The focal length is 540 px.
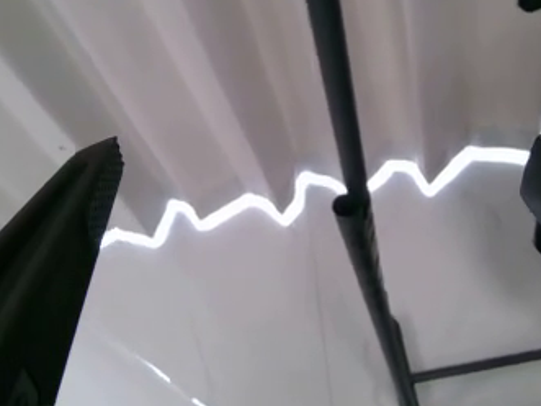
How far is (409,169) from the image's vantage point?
1.319m

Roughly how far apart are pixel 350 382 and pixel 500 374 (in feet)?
0.988

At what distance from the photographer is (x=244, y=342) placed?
1.227 m

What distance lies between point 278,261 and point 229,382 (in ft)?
0.978

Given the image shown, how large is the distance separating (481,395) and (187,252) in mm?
744

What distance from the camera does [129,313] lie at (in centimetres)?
132.3

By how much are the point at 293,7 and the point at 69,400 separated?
3.265 ft

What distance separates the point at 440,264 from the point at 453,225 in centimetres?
10.3

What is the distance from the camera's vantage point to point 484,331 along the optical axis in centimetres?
112.1

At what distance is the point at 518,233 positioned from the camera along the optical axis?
1.202 meters

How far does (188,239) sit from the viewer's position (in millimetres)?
1387

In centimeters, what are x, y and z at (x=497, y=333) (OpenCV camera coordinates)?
(47.3, 27.0, 111.3)

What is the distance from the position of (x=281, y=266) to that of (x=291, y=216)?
13.2cm

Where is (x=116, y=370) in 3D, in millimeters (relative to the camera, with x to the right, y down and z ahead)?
(-353, 385, 1255)

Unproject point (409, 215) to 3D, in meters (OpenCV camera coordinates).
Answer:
(0.335, 0.030, 1.285)

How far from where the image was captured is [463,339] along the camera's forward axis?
1121 mm

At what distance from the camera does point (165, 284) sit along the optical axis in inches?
52.84

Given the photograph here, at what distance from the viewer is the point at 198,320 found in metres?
1.278
